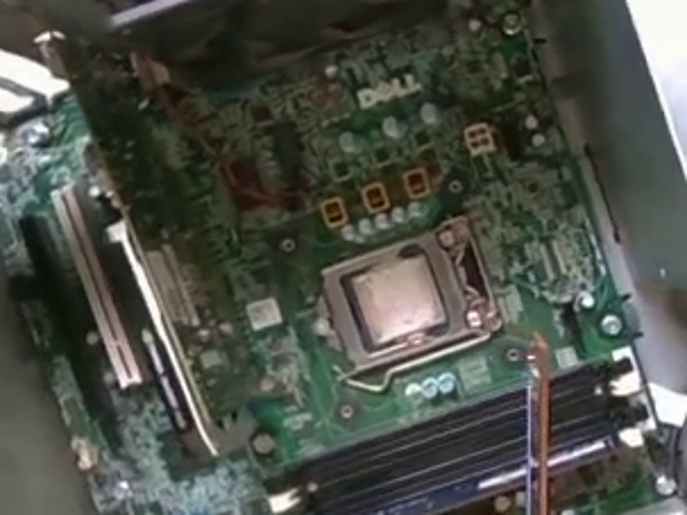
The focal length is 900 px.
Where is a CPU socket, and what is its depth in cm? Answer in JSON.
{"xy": [411, 300], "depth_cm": 37.7}
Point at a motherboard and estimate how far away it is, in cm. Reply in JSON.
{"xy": [291, 277], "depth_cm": 38.2}
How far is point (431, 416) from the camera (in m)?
0.379
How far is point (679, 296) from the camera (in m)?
0.388
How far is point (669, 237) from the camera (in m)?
0.282
